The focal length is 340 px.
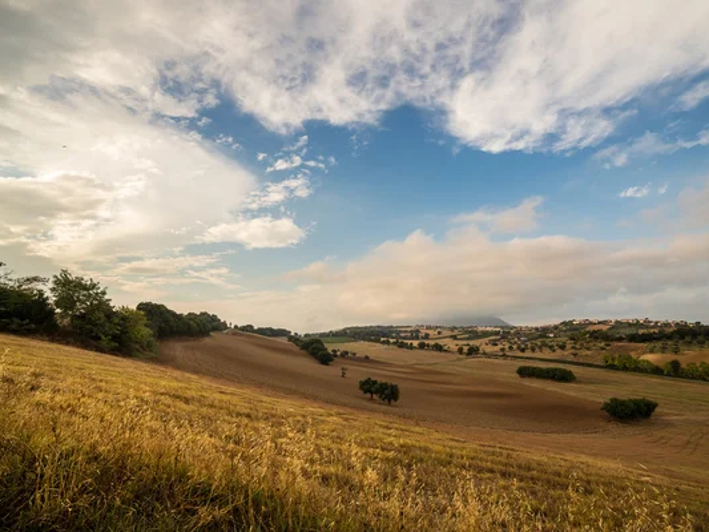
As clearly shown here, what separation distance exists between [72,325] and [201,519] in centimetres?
6185

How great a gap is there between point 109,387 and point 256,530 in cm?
1439

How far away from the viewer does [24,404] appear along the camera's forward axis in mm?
5471

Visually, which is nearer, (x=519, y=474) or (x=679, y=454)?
(x=519, y=474)

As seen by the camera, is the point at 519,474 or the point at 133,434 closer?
the point at 133,434

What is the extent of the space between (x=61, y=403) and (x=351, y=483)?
18.9 ft

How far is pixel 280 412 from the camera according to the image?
17.2 meters

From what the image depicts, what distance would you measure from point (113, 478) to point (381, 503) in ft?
9.72

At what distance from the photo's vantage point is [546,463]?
1473 cm

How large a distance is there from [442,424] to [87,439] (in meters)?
37.1

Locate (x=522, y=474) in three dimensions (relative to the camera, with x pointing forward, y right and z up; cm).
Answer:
(1211, 619, -765)

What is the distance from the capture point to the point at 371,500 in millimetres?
4303

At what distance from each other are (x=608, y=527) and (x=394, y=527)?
726cm

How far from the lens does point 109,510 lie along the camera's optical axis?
10.7 ft

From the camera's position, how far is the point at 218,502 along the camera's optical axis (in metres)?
3.55

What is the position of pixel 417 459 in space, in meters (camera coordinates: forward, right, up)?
(11.74, 2.24, -6.79)

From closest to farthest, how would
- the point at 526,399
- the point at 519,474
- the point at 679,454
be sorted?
the point at 519,474
the point at 679,454
the point at 526,399

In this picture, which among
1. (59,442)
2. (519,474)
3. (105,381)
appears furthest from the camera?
(105,381)

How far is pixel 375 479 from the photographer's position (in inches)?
246

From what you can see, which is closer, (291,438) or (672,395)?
(291,438)

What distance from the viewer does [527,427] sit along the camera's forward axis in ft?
145

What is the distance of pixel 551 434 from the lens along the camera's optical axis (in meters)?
40.0

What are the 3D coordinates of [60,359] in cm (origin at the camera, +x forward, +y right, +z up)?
(2174, -1785, -578)
